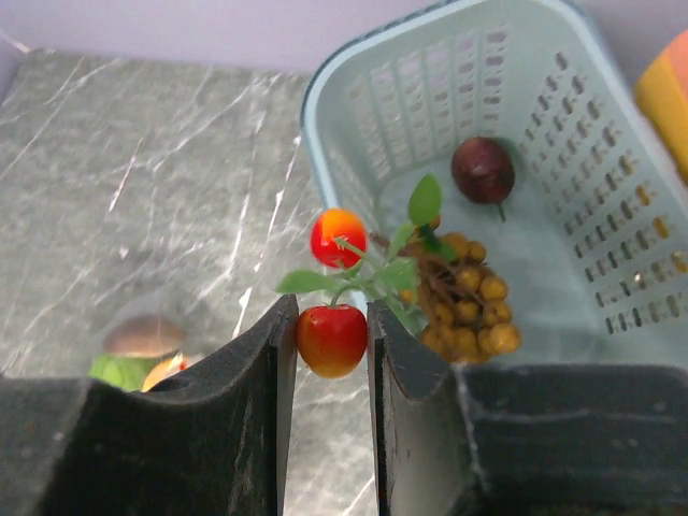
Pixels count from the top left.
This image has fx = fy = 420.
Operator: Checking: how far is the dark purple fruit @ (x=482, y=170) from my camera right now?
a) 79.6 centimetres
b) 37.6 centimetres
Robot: b
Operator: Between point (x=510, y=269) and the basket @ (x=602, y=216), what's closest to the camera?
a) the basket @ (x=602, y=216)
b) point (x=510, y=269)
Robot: a
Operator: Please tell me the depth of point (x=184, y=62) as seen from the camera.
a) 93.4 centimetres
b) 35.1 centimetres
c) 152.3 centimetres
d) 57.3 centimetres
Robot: d
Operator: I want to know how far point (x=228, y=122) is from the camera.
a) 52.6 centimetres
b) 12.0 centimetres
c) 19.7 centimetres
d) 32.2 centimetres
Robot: a
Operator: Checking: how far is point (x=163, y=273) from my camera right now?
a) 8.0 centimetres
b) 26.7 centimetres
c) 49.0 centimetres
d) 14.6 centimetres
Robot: c
